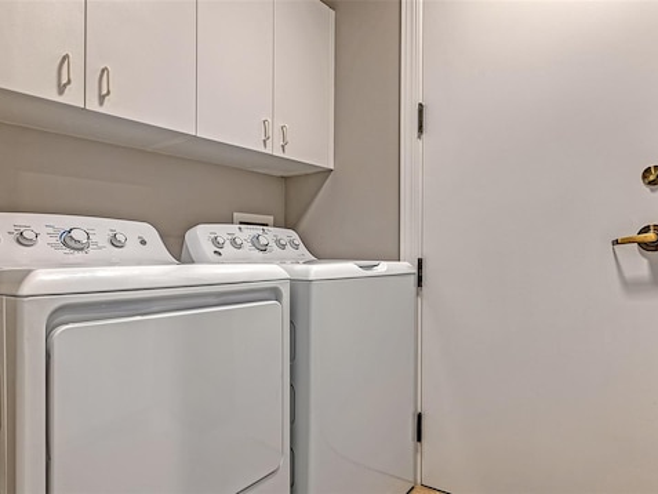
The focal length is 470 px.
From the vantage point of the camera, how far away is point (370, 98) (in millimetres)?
2005

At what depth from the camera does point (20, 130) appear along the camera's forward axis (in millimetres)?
1405

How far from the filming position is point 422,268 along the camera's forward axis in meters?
1.88

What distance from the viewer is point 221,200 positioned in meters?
2.02

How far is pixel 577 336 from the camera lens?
1.57m

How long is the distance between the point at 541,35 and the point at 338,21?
88 cm

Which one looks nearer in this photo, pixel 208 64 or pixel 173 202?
pixel 208 64

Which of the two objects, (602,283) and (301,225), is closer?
(602,283)

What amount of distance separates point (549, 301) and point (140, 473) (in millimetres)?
1342

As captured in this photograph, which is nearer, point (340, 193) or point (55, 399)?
point (55, 399)

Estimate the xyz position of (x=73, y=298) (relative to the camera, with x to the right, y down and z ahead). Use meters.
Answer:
(-0.45, 0.09, 0.84)

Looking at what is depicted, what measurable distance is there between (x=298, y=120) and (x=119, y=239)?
0.86 meters

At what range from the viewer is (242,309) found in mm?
1153

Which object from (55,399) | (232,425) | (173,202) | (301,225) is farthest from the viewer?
(301,225)

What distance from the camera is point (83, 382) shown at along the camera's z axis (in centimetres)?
85

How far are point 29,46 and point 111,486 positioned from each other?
1.01 metres

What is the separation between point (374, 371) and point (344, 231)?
0.70 metres

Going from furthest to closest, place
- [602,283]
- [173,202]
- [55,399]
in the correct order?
[173,202], [602,283], [55,399]

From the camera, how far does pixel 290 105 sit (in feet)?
6.19

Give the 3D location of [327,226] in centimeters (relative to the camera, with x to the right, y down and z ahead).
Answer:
(-1, -9, 214)

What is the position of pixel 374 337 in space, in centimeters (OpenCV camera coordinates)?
(15, 30, 159)

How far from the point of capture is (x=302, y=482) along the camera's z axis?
1322mm

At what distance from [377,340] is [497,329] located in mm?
460
